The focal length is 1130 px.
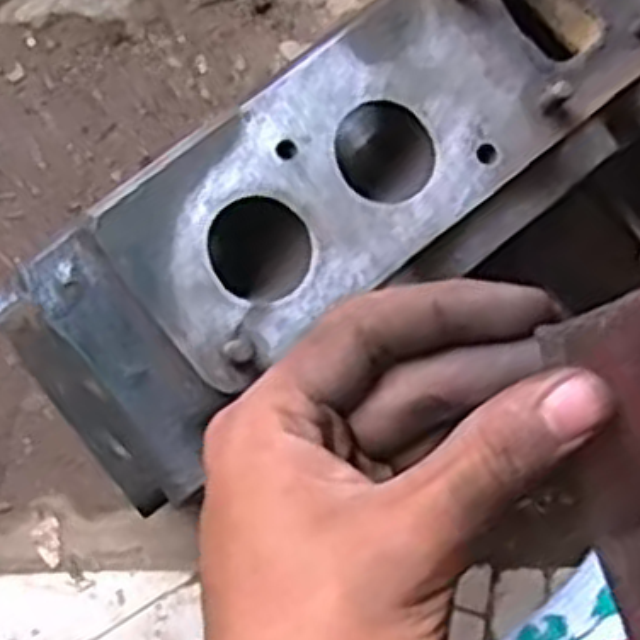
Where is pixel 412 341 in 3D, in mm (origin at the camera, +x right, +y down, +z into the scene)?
(24, 5, 299)

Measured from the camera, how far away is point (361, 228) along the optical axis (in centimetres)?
37.6

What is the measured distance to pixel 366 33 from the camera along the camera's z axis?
0.378 metres

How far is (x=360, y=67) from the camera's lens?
0.378m

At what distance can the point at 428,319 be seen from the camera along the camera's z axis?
11.65 inches

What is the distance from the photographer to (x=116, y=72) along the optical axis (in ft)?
1.834

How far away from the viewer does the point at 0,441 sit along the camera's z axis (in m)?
0.518

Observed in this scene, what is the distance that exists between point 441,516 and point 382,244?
0.129m

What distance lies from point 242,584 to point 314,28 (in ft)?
1.201

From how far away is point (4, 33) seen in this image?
21.86 inches

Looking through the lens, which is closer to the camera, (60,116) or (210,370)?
(210,370)

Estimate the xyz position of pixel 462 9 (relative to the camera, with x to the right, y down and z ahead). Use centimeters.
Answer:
(4.9, -10.8, 38.7)

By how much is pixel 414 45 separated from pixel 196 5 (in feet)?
0.728

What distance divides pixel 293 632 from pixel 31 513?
28.0cm

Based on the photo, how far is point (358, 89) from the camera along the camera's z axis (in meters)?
0.378

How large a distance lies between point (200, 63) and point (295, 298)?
23.3 cm

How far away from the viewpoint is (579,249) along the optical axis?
0.456 metres

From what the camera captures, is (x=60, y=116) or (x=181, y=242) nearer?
(x=181, y=242)

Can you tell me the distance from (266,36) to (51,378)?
271 millimetres

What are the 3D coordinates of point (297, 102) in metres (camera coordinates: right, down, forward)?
(-0.008, -0.073, 0.374)
